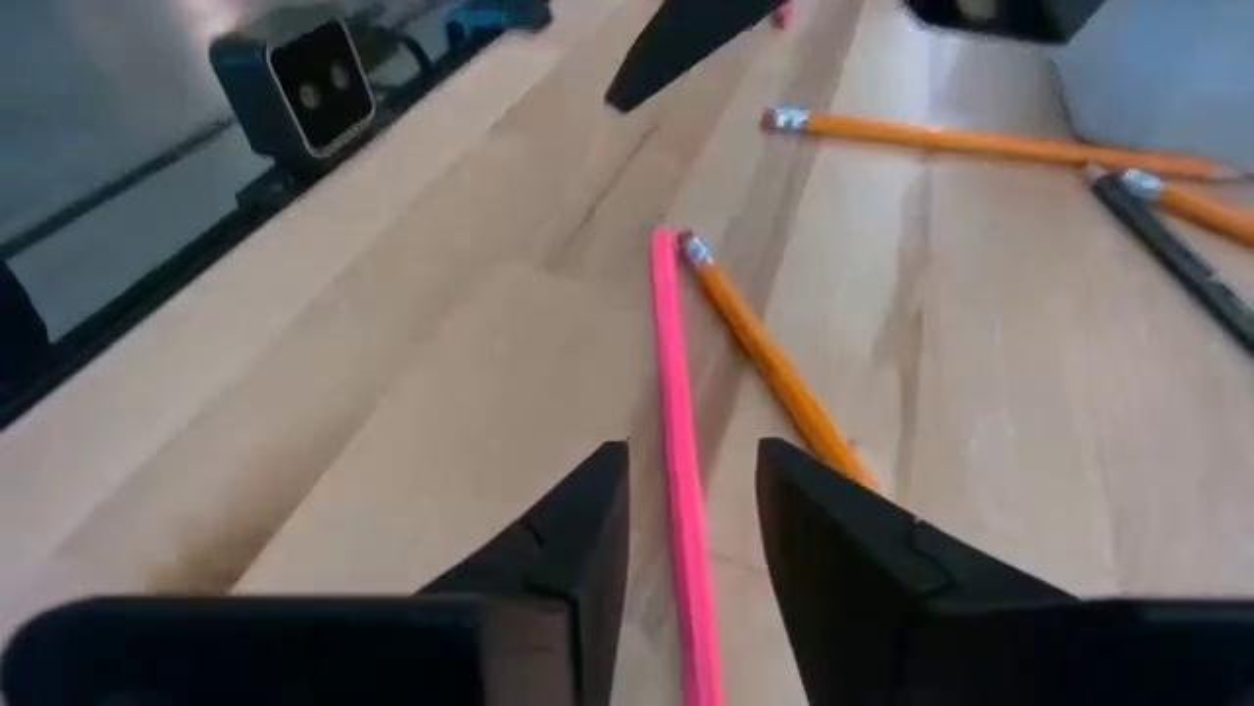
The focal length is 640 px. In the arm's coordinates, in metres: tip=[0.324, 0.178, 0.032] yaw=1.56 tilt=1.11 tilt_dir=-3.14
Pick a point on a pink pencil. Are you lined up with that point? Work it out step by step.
Pink pencil: pixel (698, 630)
Where the gripper would land, going straight down: (682, 575)
Gap right in the picture ≈ 0.003 m
Gap up in the picture ≈ -0.012 m
Picture right, in the arm's axes = (cos(yaw), sin(yaw)) = (cos(1.56), sin(1.56)) = (0.011, 1.000)
Picture up, in the arm's axes = (-sin(yaw), cos(yaw)) = (-1.000, 0.011)
Move = gap right × picture right + gap up × picture up = 0.003 × (0.011, 1.000) + (-0.012) × (-1.000, 0.011) = (0.012, 0.003) m
Target = tip + move = (0.324, 0.178) + (0.012, 0.003) = (0.336, 0.181) m
Distance to move = √(0.012² + 0.003²) = 0.012 m
Lined up (within 0.02 m)? 0.012 < 0.02, so yes
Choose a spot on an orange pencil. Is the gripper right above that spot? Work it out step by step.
Orange pencil: pixel (786, 118)
Where the gripper would land, going straight down: (682, 575)
Gap right in the picture ≈ 0.056 m
Gap up in the picture ≈ 0.205 m
Picture right, in the arm's axes = (cos(yaw), sin(yaw)) = (cos(1.56), sin(1.56)) = (0.011, 1.000)
Picture up, in the arm's axes = (-sin(yaw), cos(yaw)) = (-1.000, 0.011)
Move = gap right × picture right + gap up × picture up = 0.056 × (0.011, 1.000) + 0.205 × (-1.000, 0.011) = (-0.204, 0.058) m
Target = tip + move = (0.324, 0.178) + (-0.204, 0.058) = (0.120, 0.236) m
Distance to move = √((-0.204)² + 0.058²) = 0.212 m
Lined up (within 0.02 m)? 0.212 ≥ 0.02, so no
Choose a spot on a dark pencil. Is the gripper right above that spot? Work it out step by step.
Dark pencil: pixel (1186, 265)
Where the gripper would land, going straight down: (682, 575)
Gap right in the picture ≈ 0.173 m
Gap up in the picture ≈ 0.105 m
Picture right, in the arm's axes = (cos(yaw), sin(yaw)) = (cos(1.56), sin(1.56)) = (0.011, 1.000)
Picture up, in the arm's axes = (-sin(yaw), cos(yaw)) = (-1.000, 0.011)
Move = gap right × picture right + gap up × picture up = 0.173 × (0.011, 1.000) + 0.105 × (-1.000, 0.011) = (-0.103, 0.174) m
Target = tip + move = (0.324, 0.178) + (-0.103, 0.174) = (0.221, 0.352) m
Distance to move = √((-0.103)² + 0.174²) = 0.202 m
Lined up (within 0.02 m)? 0.202 ≥ 0.02, so no
